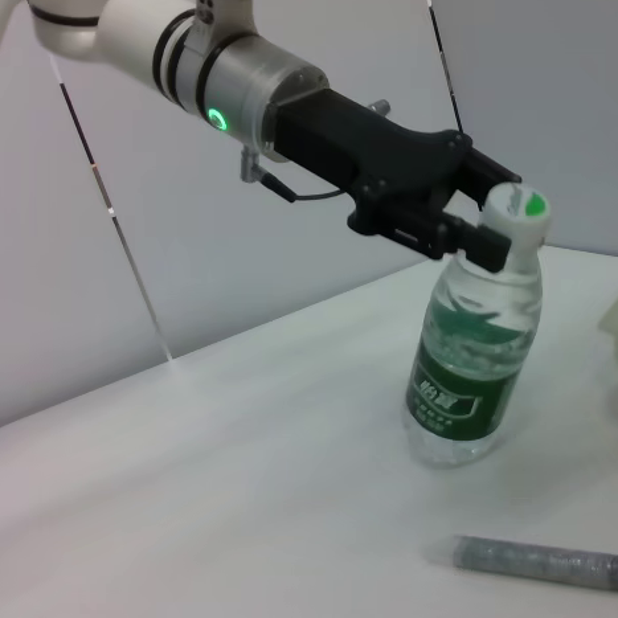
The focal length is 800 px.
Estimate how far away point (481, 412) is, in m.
0.458
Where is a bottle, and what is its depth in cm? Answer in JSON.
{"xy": [473, 359], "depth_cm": 43.3}
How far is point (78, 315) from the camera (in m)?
0.835
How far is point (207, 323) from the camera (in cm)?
89.0
